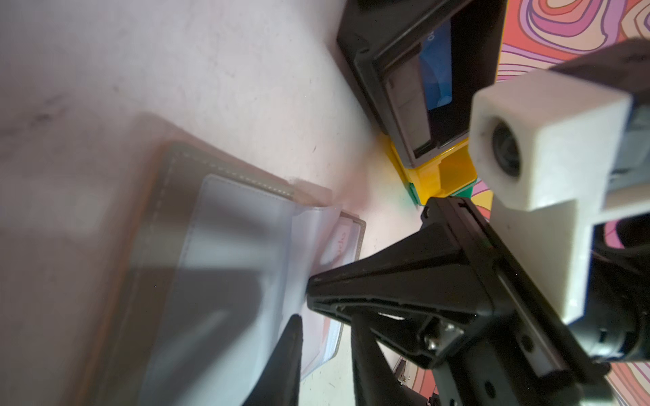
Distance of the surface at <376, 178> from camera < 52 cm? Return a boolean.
true

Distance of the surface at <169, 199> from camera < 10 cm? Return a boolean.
true

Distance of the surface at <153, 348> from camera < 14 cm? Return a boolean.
true

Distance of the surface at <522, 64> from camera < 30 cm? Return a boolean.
false

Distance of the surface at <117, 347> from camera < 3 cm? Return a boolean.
false

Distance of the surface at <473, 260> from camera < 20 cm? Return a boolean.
true

